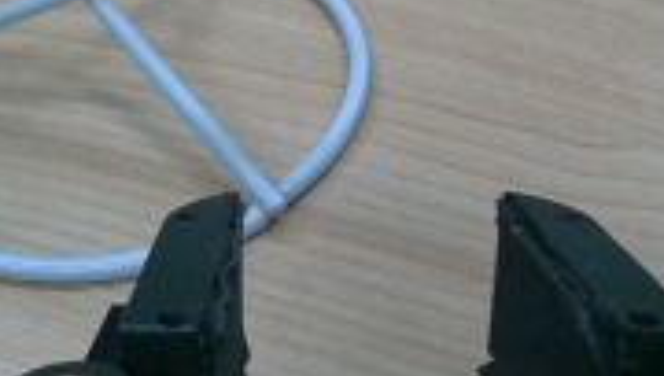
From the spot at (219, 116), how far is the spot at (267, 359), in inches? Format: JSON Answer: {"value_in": 2.8}
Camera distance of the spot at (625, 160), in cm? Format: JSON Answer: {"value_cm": 19.4}
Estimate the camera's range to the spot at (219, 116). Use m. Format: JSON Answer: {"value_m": 0.206}
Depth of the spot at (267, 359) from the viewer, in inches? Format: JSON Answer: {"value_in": 6.3}
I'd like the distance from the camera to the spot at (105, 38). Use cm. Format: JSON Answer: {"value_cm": 22.8}
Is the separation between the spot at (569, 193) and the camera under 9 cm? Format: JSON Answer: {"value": false}
